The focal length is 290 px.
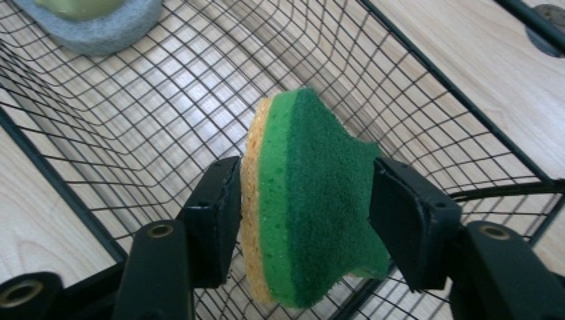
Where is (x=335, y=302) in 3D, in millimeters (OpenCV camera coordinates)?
(32, 84, 171)

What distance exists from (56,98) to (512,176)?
1.022 feet

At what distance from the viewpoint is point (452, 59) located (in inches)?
8.58

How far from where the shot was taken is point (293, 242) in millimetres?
78

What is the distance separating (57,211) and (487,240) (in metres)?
0.209

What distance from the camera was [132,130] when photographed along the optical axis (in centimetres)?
18.5

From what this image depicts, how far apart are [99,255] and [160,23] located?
0.158m

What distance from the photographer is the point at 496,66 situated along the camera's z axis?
0.721ft

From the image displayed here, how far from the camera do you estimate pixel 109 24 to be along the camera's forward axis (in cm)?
17.8

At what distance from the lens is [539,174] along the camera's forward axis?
4.79 inches

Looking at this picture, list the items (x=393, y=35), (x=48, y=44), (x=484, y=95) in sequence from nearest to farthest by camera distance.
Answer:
1. (x=393, y=35)
2. (x=48, y=44)
3. (x=484, y=95)

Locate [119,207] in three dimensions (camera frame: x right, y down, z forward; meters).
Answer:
(-0.091, 0.027, 0.162)

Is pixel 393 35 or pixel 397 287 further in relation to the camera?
pixel 397 287

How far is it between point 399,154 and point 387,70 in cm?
6.2

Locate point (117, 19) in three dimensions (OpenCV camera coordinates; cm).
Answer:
(-10.2, -8.8, 17.9)

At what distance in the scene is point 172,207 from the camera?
0.578ft

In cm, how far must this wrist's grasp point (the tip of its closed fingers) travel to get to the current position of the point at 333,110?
9.9

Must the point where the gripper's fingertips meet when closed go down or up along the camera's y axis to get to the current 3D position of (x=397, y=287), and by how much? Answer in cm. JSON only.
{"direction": "down", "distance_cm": 7.2}

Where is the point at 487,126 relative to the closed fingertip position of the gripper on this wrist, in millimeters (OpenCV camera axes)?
(80, -21, 12)

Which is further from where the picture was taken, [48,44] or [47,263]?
[48,44]

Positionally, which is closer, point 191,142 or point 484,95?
point 191,142

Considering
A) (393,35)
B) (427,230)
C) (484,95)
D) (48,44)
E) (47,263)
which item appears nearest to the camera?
(427,230)

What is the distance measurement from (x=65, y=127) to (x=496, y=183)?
0.947 feet

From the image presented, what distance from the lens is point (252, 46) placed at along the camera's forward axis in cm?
20.5

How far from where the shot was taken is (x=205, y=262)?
0.229ft

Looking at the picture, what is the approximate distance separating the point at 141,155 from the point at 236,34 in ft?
0.347

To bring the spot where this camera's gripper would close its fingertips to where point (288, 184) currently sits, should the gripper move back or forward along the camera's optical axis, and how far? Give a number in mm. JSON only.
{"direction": "back", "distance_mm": 33}
